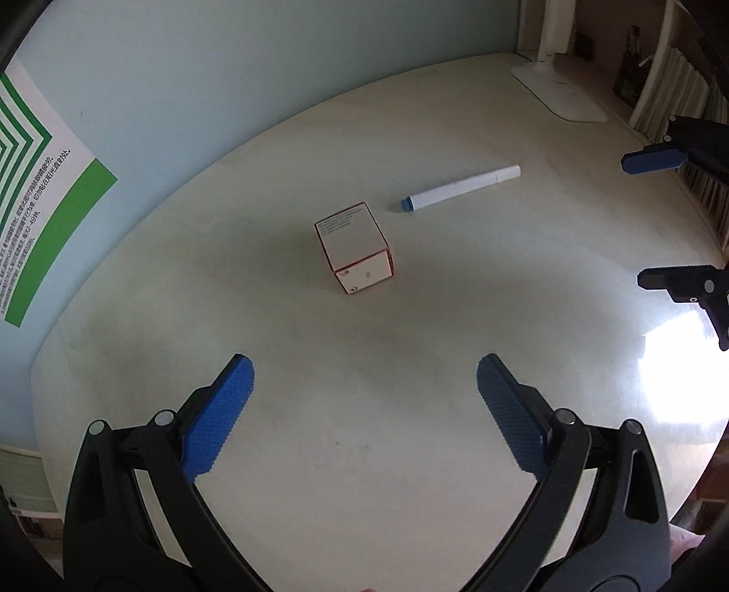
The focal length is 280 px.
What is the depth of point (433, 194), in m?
0.216
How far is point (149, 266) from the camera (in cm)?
24.8
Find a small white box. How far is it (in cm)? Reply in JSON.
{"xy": [355, 245], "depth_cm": 16.8}
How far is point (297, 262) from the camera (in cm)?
21.7
